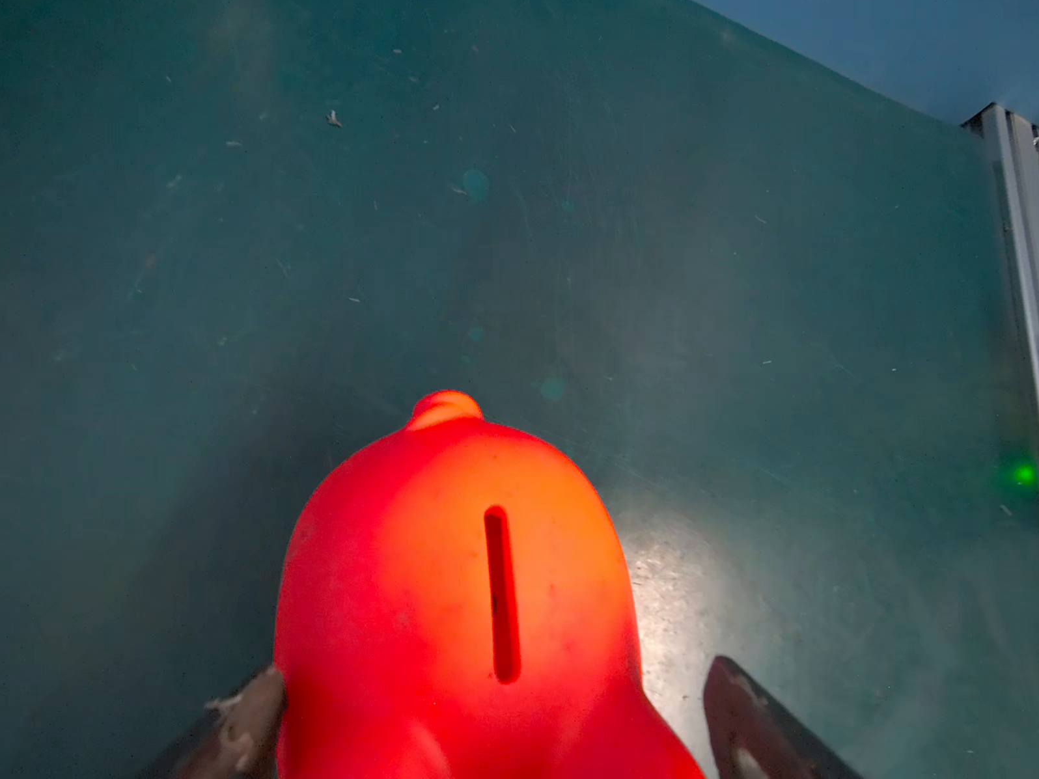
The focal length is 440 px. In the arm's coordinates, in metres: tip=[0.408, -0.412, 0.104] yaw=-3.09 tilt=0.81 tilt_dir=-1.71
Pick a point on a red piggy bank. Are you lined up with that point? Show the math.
Red piggy bank: pixel (457, 639)
Spot straight below the gripper: (493, 650)
Gap right in the image ≈ -0.009 m
Gap up in the image ≈ 0.004 m
Image right, in the arm's axes = (cos(yaw), sin(yaw)) = (cos(-3.09), sin(-3.09)) = (-0.999, -0.052)
Image up, in the arm's axes = (-sin(yaw), cos(yaw)) = (0.052, -0.999)
Move = gap right × image right + gap up × image up = -0.009 × (-0.999, -0.052) + 0.004 × (0.052, -0.999) = (0.009, -0.004) m
New position = tip + move = (0.408, -0.412) + (0.009, -0.004) = (0.417, -0.416) m
Distance to move = √(0.009² + (-0.004)²) = 0.010 m
Lined up (within 0.02 m)? 0.010 < 0.02, so yes
